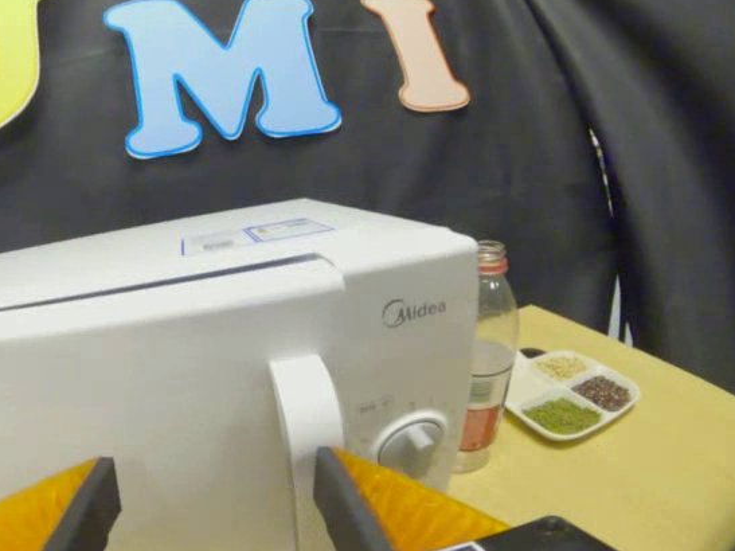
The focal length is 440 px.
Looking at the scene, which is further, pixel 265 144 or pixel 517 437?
pixel 265 144

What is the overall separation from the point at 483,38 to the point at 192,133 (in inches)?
29.37

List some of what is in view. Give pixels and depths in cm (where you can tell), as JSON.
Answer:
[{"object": "white microwave oven", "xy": [102, 383], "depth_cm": 14.9}, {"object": "wooden tabletop", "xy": [640, 477]}, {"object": "upright door handle", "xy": [307, 450], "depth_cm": 15.6}, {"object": "bottle", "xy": [489, 343], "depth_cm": 34.6}]

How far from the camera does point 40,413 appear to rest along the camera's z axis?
0.458 feet

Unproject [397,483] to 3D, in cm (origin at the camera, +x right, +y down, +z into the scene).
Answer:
(1.5, 7.4, 12.5)

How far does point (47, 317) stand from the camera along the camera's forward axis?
0.463ft

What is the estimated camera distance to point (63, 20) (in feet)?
1.520

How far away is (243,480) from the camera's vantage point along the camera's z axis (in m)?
0.191

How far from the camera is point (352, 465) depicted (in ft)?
0.449

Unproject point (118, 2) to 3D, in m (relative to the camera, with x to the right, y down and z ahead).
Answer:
(-0.369, -0.549, 0.508)

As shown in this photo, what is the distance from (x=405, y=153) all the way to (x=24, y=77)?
69.0 cm

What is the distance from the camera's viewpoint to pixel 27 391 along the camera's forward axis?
0.135 meters

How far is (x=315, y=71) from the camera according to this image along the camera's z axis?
703 millimetres

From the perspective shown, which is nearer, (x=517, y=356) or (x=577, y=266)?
(x=517, y=356)

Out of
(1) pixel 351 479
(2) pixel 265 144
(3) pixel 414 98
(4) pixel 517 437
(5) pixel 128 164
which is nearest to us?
(1) pixel 351 479

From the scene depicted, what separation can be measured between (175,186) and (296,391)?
1.835 ft

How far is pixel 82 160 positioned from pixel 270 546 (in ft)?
2.051

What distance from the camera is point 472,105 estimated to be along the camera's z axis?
864 millimetres
